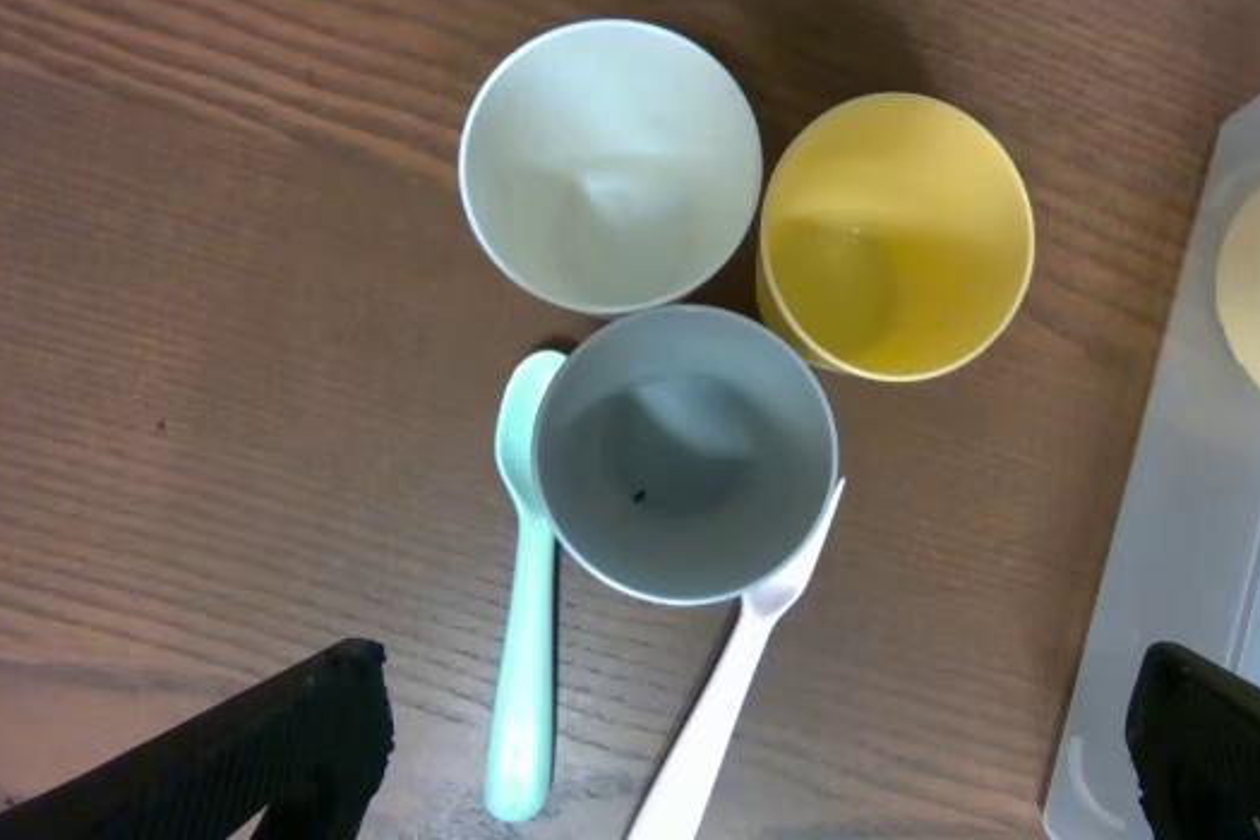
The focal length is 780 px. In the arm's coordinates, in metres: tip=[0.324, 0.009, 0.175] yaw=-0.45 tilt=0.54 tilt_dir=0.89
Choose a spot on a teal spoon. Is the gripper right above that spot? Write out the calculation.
Teal spoon: at (517, 778)
Where the gripper would land: (683, 556)
Offset right in the picture ≈ -0.053 m
Offset up in the picture ≈ -0.082 m
Picture right, in the arm's axes = (cos(yaw), sin(yaw)) = (cos(-0.45), sin(-0.45)) = (0.900, -0.435)
Picture up, in the arm's axes = (-sin(yaw), cos(yaw)) = (0.435, 0.900)
Move = offset right * picture right + offset up * picture up = -0.053 * (0.900, -0.435) + (-0.082) * (0.435, 0.900) = (-0.083, -0.051) m
New position = tip + move = (0.324, 0.009) + (-0.083, -0.051) = (0.241, -0.042) m
Length of the move = sqrt((-0.083)^2 + (-0.051)^2) = 0.097 m
Lined up (within 0.02 m)? 0.097 >= 0.02, so no
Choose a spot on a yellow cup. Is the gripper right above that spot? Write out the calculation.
Yellow cup: at (896, 219)
Where the gripper would land: (683, 556)
Offset right in the picture ≈ 0.075 m
Offset up in the picture ≈ 0.113 m
Picture right, in the arm's axes = (cos(yaw), sin(yaw)) = (cos(-0.45), sin(-0.45)) = (0.900, -0.435)
Picture up, in the arm's axes = (-sin(yaw), cos(yaw)) = (0.435, 0.900)
Move = offset right * picture right + offset up * picture up = 0.075 * (0.900, -0.435) + 0.113 * (0.435, 0.900) = (0.117, 0.069) m
New position = tip + move = (0.324, 0.009) + (0.117, 0.069) = (0.441, 0.078) m
Length of the move = sqrt(0.117^2 + 0.069^2) = 0.136 m
Lined up (within 0.02 m)? 0.136 >= 0.02, so no
